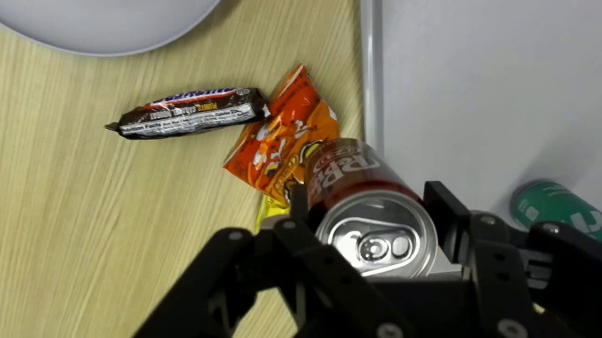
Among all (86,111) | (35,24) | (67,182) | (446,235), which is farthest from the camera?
(67,182)

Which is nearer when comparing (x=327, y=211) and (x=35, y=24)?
(x=327, y=211)

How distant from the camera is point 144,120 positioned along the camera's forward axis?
0.289 m

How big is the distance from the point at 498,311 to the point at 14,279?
0.491 metres

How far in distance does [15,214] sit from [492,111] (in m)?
0.482

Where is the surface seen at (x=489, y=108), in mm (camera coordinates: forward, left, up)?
(317, -171, 52)

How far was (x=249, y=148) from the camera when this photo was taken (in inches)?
11.83

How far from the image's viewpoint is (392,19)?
286mm

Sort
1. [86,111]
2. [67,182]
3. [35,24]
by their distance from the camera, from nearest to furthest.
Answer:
[35,24]
[86,111]
[67,182]

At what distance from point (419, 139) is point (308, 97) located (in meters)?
0.120

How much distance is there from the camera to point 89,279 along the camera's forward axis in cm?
38.7

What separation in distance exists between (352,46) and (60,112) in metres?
0.269

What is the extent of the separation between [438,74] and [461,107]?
40mm

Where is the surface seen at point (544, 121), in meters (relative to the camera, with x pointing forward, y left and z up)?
(0.322, -0.225, 0.041)

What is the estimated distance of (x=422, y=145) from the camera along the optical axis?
0.330 m

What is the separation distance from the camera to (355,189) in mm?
143

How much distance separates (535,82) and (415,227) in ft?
0.827

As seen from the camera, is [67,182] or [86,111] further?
[67,182]

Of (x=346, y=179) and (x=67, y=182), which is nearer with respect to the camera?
(x=346, y=179)

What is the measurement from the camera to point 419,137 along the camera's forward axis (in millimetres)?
327

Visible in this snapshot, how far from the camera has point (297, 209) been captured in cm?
14.3

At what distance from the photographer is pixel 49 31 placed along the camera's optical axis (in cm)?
27.7

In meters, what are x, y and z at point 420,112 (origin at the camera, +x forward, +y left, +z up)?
(0.317, -0.108, 0.049)
